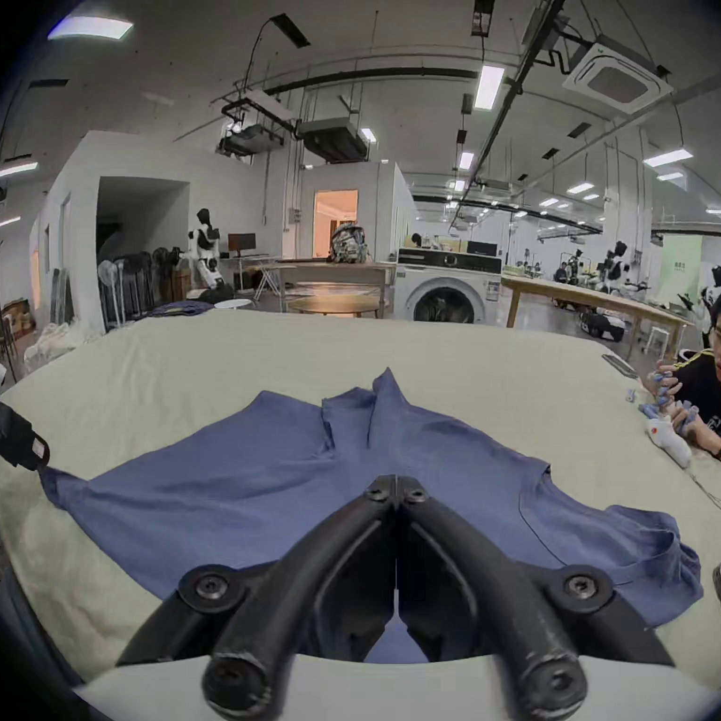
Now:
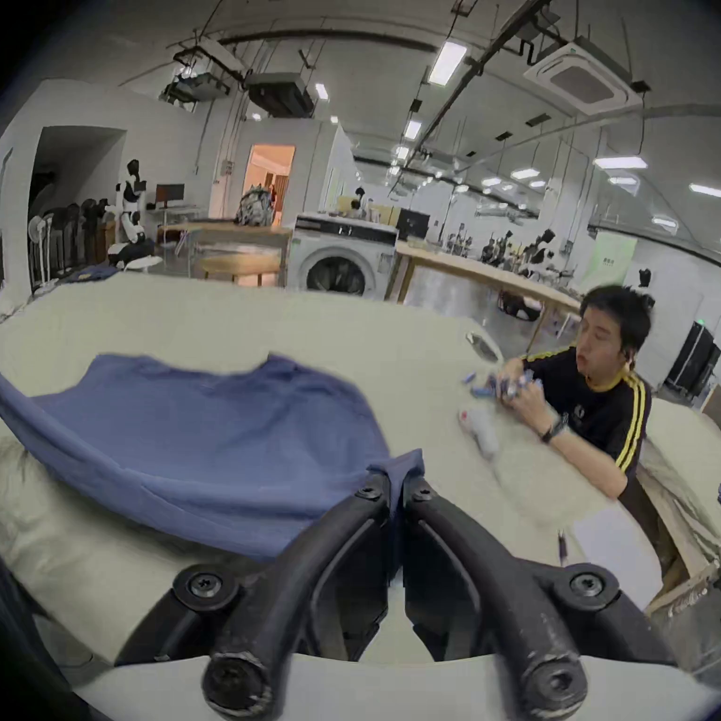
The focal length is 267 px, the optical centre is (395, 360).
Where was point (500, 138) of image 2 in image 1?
[547, 156]
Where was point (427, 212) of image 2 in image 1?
[493, 241]
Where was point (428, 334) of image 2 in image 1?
[572, 357]
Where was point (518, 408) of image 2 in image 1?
[686, 417]
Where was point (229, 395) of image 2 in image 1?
[432, 435]
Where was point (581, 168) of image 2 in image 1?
[632, 172]
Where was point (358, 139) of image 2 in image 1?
[412, 178]
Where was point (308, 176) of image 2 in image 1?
[375, 218]
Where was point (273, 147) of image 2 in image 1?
[336, 193]
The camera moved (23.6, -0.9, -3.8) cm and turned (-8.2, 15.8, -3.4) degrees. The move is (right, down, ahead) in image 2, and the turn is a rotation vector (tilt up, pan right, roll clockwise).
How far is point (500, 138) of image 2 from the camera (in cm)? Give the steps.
Match in image 1: (547, 156)
Lens distortion: too large to triangulate
Depth ≈ 604.5 cm
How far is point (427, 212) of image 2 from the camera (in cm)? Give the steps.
Match in image 1: (493, 241)
Lens distortion: too large to triangulate
Depth ≈ 717.9 cm
